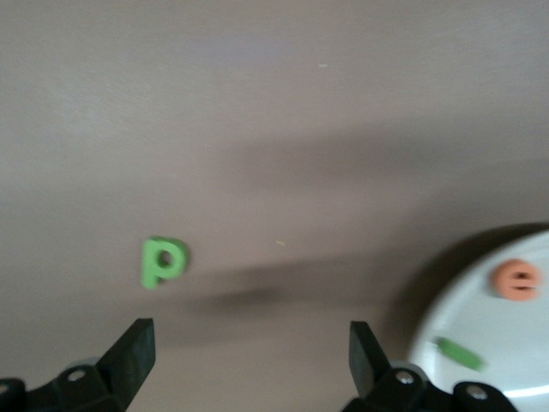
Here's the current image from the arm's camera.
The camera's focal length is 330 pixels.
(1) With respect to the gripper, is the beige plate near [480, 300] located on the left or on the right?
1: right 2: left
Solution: 1
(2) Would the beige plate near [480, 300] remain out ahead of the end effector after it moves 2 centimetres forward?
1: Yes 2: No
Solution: 1
